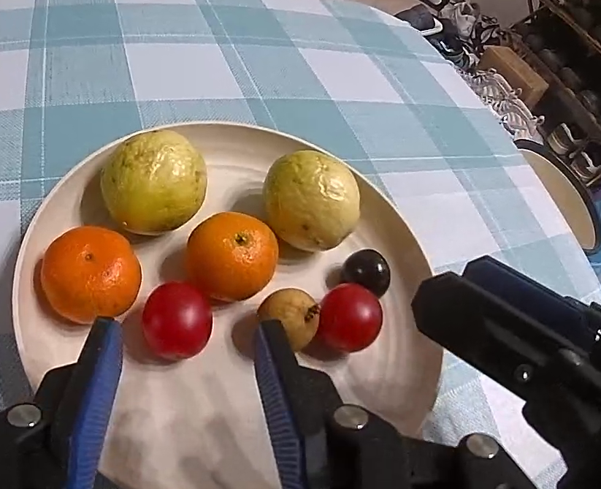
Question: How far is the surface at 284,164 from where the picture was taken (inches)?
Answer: 9.5 in from the camera.

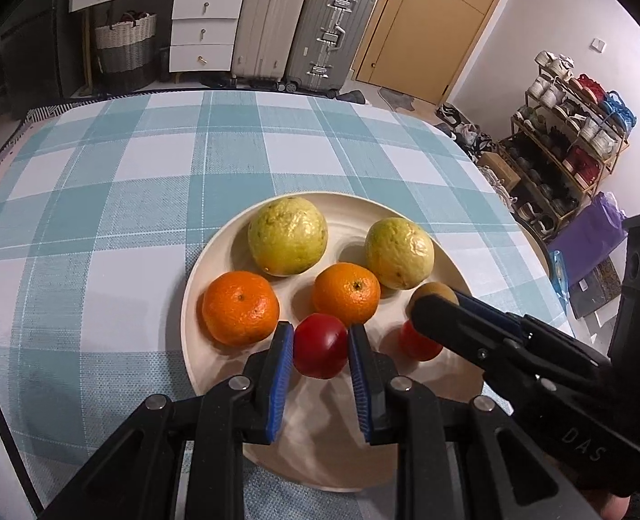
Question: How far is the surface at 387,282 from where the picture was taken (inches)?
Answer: 7.9 in from the camera.

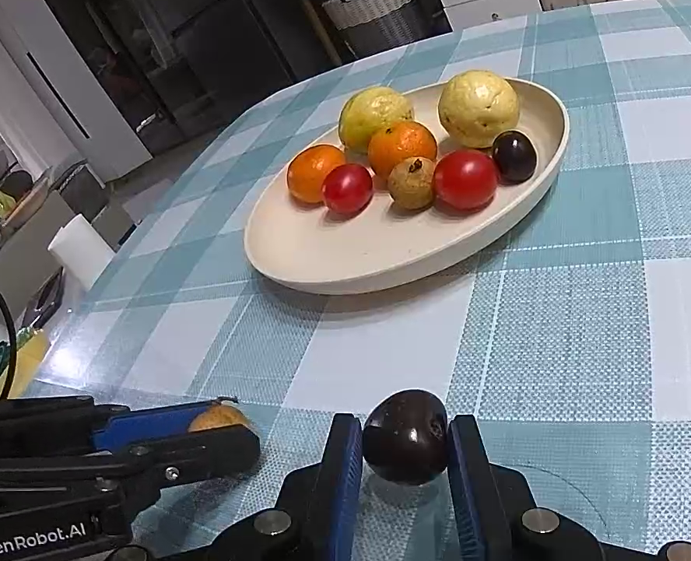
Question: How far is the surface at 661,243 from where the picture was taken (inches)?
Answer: 6.7 in from the camera.

